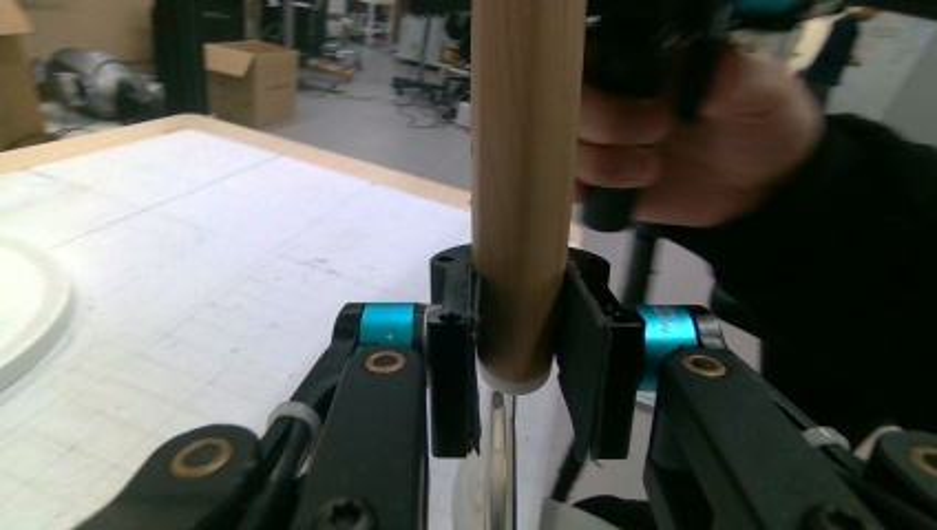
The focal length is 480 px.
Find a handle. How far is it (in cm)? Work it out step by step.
Position in the image: (524, 186)
Opposite edges: (474, 192), (573, 192)
Size in the image = 573 − 474 = 99 px
True size ≈ 1.6 cm
Distance = focal length × true size ÷ size in the image = 480 × 1.6 ÷ 99 = 7.8 cm
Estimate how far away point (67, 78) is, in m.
2.008
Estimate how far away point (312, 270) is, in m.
0.384
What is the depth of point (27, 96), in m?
1.772
